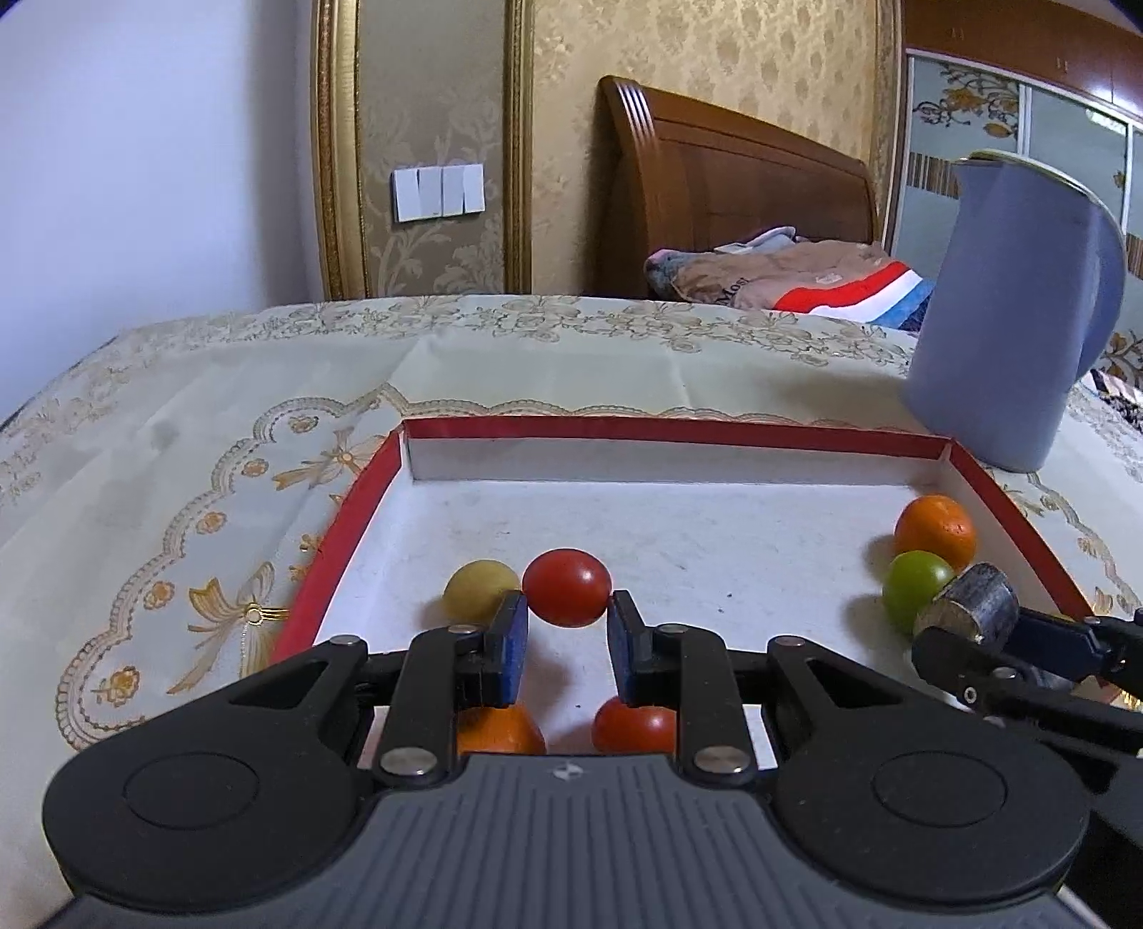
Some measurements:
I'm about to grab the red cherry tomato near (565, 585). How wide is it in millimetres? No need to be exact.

approx. 26 millimetres

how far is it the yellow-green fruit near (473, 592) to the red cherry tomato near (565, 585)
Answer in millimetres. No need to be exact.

approx. 44 millimetres

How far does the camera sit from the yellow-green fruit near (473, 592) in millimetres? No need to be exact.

approx. 181 millimetres

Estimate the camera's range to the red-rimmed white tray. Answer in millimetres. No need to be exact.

approx. 239 millimetres

